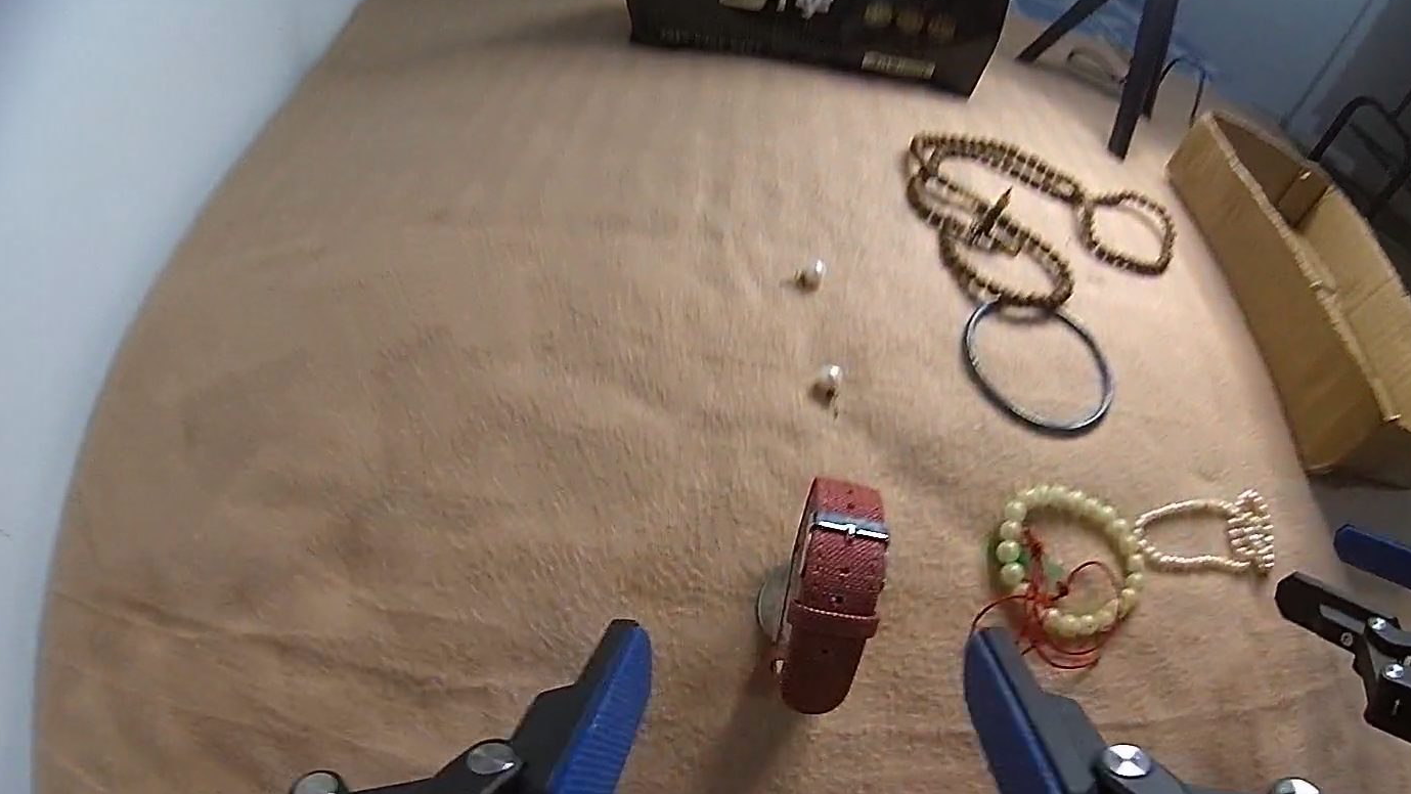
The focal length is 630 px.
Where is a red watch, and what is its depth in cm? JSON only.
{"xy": [819, 607], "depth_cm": 14.3}
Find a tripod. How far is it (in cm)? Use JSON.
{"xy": [1143, 90], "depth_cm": 34.2}
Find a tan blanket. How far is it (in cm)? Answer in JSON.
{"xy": [460, 385], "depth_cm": 20.3}
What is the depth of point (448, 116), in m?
0.271
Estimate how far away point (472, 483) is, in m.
0.189
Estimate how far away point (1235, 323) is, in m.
0.299
